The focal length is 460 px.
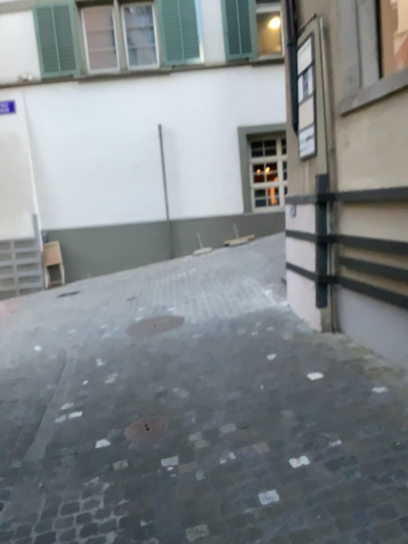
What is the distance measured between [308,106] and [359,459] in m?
2.86

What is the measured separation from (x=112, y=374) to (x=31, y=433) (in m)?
0.93

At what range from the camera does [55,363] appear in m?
4.21

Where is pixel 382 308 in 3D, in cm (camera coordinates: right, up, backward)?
(132, -31, -335)

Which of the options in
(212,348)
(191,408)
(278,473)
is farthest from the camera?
(212,348)

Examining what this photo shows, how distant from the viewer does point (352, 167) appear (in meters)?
3.60

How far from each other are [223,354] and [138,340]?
3.67 feet

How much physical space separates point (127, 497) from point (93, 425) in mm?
849

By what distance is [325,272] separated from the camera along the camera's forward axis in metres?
4.21

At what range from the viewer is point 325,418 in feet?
8.63

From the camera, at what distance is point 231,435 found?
262 cm

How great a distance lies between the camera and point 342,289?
3959 mm

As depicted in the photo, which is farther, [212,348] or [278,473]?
[212,348]

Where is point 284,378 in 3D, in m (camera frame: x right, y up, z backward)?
(0.57, -0.79, -3.21)

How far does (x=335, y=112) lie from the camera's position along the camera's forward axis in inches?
146

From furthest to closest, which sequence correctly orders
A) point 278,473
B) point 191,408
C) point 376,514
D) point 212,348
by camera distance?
1. point 212,348
2. point 191,408
3. point 278,473
4. point 376,514

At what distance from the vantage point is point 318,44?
381 centimetres

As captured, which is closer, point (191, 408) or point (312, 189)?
point (191, 408)

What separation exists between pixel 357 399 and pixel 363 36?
2.59m

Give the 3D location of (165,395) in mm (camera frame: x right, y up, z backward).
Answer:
(-267, -925, -3268)

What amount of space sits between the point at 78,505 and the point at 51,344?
2.75 m

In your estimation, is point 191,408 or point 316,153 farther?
point 316,153

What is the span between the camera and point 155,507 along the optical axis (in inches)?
83.7
